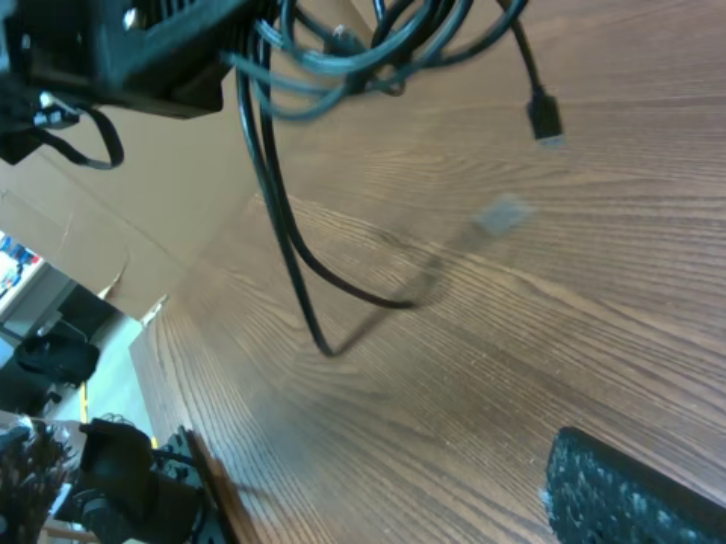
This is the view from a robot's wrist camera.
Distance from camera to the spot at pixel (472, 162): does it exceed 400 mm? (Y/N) Y
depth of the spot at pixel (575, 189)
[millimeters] 483
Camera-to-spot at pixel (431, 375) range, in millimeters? 452
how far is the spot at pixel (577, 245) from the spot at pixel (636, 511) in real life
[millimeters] 401
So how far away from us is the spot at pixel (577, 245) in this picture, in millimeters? 444
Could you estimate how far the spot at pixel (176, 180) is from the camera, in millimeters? 928
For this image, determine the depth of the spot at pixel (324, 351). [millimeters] 560
